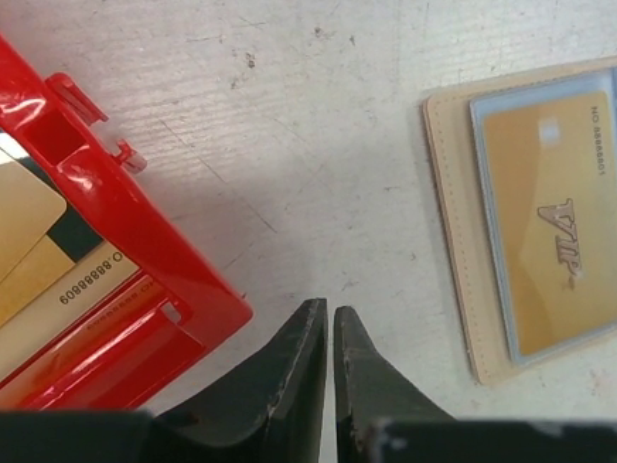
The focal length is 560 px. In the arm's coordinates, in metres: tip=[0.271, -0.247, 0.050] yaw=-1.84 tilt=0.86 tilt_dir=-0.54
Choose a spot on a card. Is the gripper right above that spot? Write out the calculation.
Card: at (554, 167)
Spot straight below the gripper: (302, 297)
Error right in the image ≈ 0.087 m
Error up in the image ≈ 0.044 m
Image right, in the arm's axes = (cos(yaw), sin(yaw)) = (cos(-1.84), sin(-1.84)) = (-0.266, -0.964)
Image up, in the arm's axes = (-sin(yaw), cos(yaw)) = (0.964, -0.266)
Move = error right * image right + error up * image up = 0.087 * (-0.266, -0.964) + 0.044 * (0.964, -0.266) = (0.019, -0.096) m
Goal = tip + move = (0.271, -0.247) + (0.019, -0.096) = (0.290, -0.343) m
Distance to move = sqrt(0.019^2 + (-0.096)^2) = 0.098 m
Lined up (within 0.02 m)? 0.098 >= 0.02, so no
